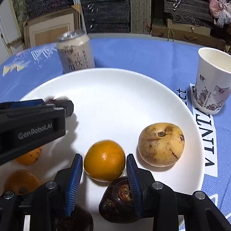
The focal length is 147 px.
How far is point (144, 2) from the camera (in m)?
0.792
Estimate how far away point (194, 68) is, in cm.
25.6
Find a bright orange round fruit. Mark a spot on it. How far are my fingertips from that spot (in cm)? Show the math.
Where the fingertips would meet: pixel (105, 161), depth ≈ 12.9 cm
Bright orange round fruit: pixel (104, 159), depth ≈ 10.9 cm
Ahead = object depth − fingertip depth = 10.9 − 12.9 = -2.0 cm
Right of the fingertips ≈ -0.1 cm
Down from the fingertips ≈ -0.7 cm
Distance = √(ahead² + right² + down²) = √((-2.0)² + (-0.1)² + (-0.7)²) = 2.1 cm
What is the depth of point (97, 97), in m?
0.219
